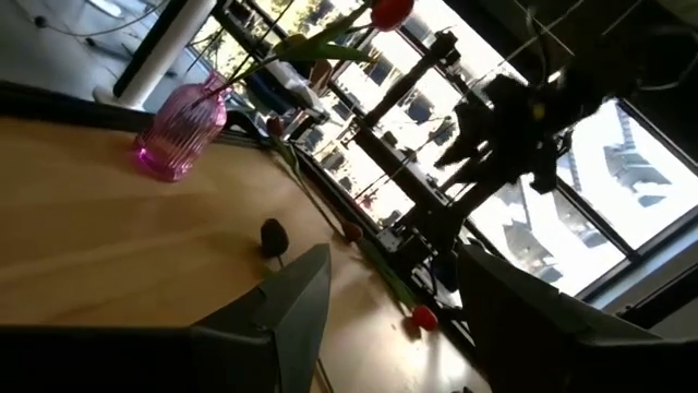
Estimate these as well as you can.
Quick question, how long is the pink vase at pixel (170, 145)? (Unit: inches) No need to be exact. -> 5 inches.
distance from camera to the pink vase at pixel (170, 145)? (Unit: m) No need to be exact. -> 0.38 metres.
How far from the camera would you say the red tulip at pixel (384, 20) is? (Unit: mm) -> 339 millimetres.
